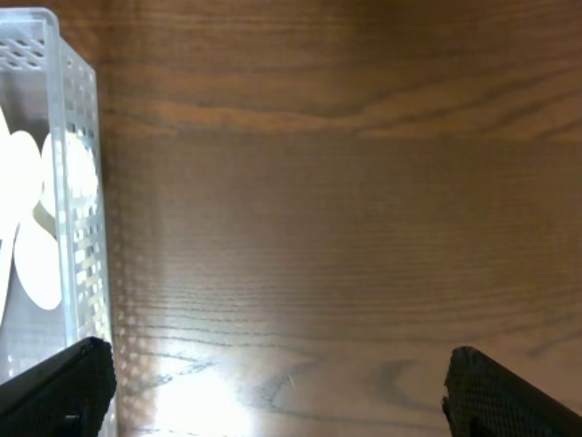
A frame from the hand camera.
depth of point column 141, row 3
Give it in millimetres. Answer in a sentence.

Point column 141, row 3 lies at roughly 320 mm from the camera.

Given 500 mm, is point column 257, row 54 nearer the camera than that? Return a boolean.

True

Estimate the true distance between point column 141, row 3 and point column 257, row 54. Give it in millimetres. Answer in a sentence.

The distance separating point column 141, row 3 and point column 257, row 54 is roughly 94 mm.

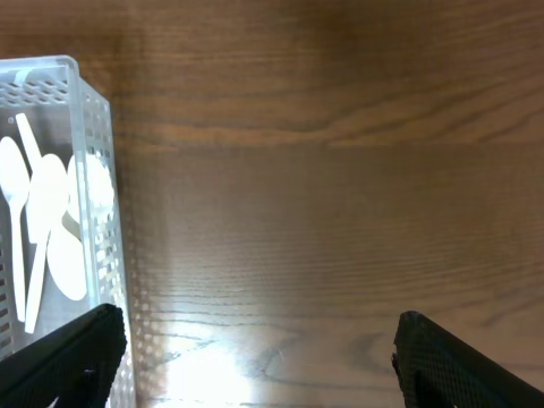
depth of point column 47, row 53
Give it in millimetres. Answer in a sentence.

Point column 47, row 53 lies at roughly 324 mm from the camera.

Given 700 mm, is point column 464, row 205 nearer the camera than that? Return a boolean.

True

Estimate the true distance between point column 120, row 214 and point column 355, row 43. Give it in millimetres. Answer in a sentence.

The distance separating point column 120, row 214 and point column 355, row 43 is roughly 270 mm.

